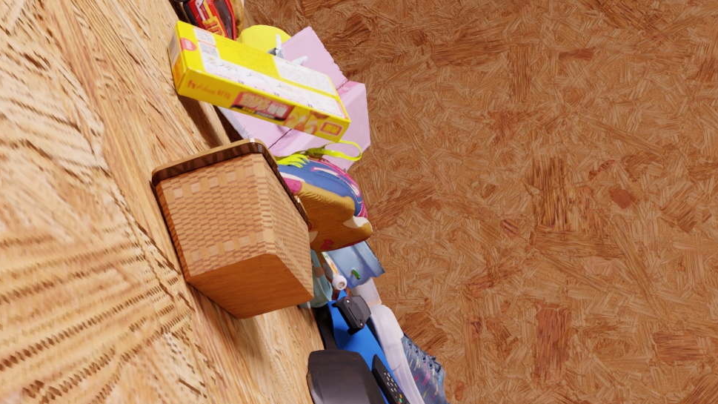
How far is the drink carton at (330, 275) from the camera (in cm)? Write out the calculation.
Endpoints: (317, 251), (338, 299)
Physical size ≈ 6.1 cm
Apparent size = √((338 − 317)² + (299 − 251)²) = 52 px
Focal length ≈ 680 px
Distance = focal length × physical size ÷ apparent size = 680 × 6.1 ÷ 52 = 79.8 cm
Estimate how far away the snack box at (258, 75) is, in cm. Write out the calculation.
Endpoints: (169, 54), (349, 117)
Physical size ≈ 16.1 cm
Apparent size = √((349 − 169)² + (117 − 54)²) = 191 px
Distance = focal length × physical size ÷ apparent size = 680 × 16.1 ÷ 191 = 57.3 cm
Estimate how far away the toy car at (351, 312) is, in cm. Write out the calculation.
Endpoints: (343, 297), (362, 328)
Physical size ≈ 4.2 cm
Apparent size = √((362 − 343)² + (328 − 297)²) = 36 px
Distance = focal length × physical size ÷ apparent size = 680 × 4.2 ÷ 36 = 79.3 cm
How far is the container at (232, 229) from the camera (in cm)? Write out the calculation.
Endpoints: (210, 150), (266, 313)
Physical size ≈ 9.8 cm
Apparent size = √((266 − 210)² + (313 − 150)²) = 172 px
Distance = focal length × physical size ÷ apparent size = 680 × 9.8 ÷ 172 = 38.7 cm
